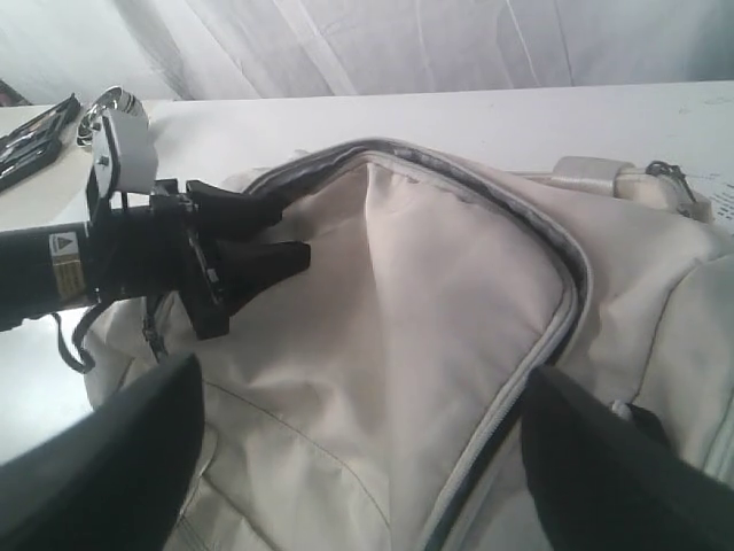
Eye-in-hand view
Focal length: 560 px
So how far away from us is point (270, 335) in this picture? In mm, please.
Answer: 420 millimeters
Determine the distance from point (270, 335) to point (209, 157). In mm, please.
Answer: 608 millimeters
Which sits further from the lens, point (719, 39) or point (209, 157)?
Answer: point (209, 157)
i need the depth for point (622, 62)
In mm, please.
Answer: 650 millimeters
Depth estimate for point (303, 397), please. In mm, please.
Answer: 394 millimeters
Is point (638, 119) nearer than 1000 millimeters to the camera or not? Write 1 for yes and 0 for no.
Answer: 1
